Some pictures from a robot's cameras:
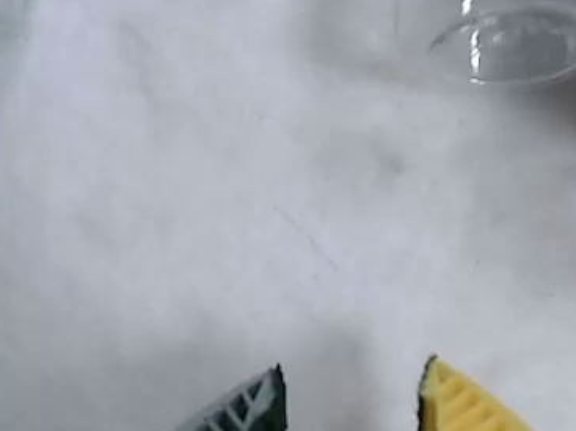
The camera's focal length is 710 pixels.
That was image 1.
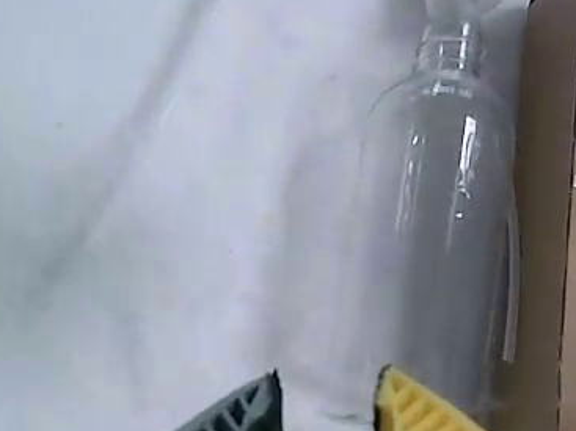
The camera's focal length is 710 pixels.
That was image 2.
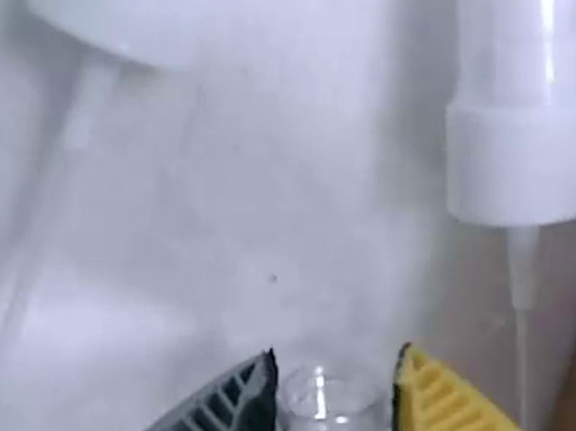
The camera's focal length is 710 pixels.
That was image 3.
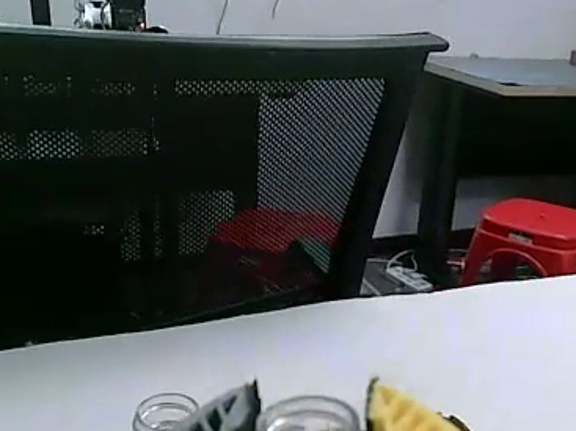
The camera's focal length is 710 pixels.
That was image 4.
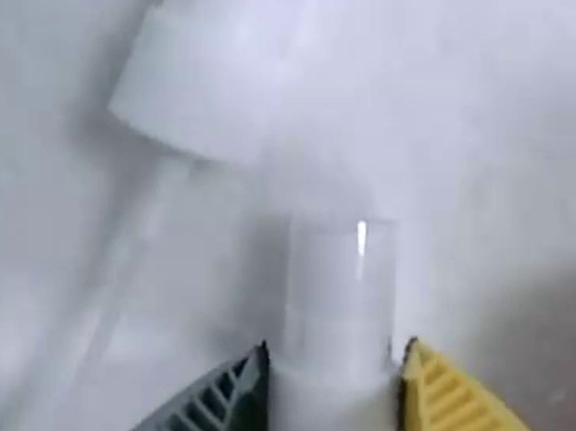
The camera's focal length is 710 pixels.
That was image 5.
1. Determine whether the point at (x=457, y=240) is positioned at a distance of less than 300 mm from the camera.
Yes
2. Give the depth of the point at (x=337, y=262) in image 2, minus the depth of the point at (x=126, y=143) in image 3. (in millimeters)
81 mm
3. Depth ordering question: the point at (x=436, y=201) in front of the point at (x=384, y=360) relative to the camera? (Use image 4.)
No
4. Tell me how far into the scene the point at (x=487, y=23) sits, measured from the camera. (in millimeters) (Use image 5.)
Approx. 123 mm
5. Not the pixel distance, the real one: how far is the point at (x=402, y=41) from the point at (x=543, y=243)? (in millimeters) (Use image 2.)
Approx. 78 mm
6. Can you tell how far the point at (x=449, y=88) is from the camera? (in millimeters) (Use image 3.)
Approx. 129 mm
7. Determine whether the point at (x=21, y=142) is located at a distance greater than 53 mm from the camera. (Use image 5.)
Yes
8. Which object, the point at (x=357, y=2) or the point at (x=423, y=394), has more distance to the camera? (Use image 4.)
The point at (x=357, y=2)
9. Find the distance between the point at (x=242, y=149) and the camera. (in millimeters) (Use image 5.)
Approx. 125 mm
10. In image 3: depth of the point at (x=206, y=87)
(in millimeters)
Approx. 130 mm
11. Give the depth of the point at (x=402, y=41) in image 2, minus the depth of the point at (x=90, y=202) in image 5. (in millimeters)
89 mm
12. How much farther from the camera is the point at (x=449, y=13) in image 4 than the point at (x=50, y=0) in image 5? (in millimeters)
2095 mm
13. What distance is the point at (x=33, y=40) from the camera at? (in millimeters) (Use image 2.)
Approx. 211 mm
